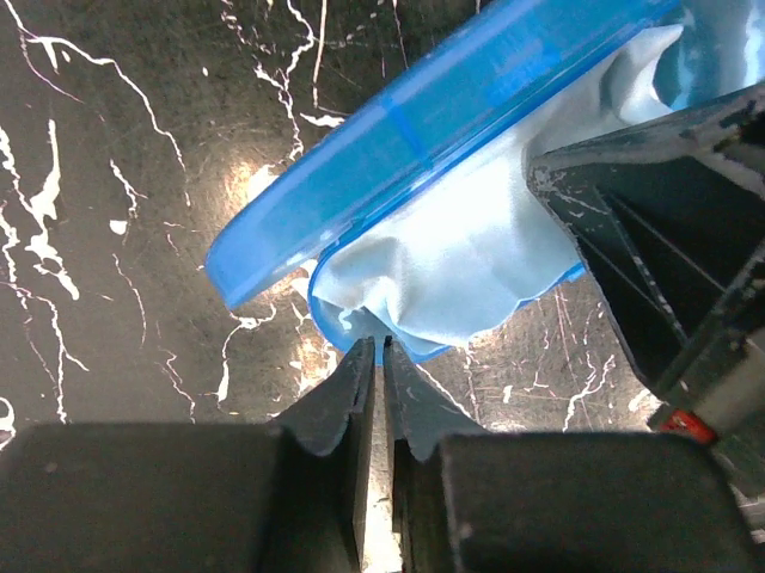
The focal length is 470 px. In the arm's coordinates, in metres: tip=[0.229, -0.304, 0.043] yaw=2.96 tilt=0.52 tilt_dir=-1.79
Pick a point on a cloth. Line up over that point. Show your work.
Cloth: pixel (439, 273)
Where the gripper would land: (377, 330)
Offset right in the image: about 0.022 m
Offset up in the image: about 0.018 m
Image right, in the arm's axes = (cos(yaw), sin(yaw)) = (cos(2.96), sin(2.96)) = (-0.984, 0.181)
Image up, in the arm's axes = (-sin(yaw), cos(yaw)) = (-0.181, -0.984)
Move = offset right * image right + offset up * image up = 0.022 * (-0.984, 0.181) + 0.018 * (-0.181, -0.984) = (-0.025, -0.014) m
Target = tip + move = (0.229, -0.304) + (-0.025, -0.014) = (0.204, -0.318) m
Distance to move = sqrt((-0.025)^2 + (-0.014)^2) = 0.029 m
Lined up before moving (within 0.02 m)? 0.029 >= 0.02, so no
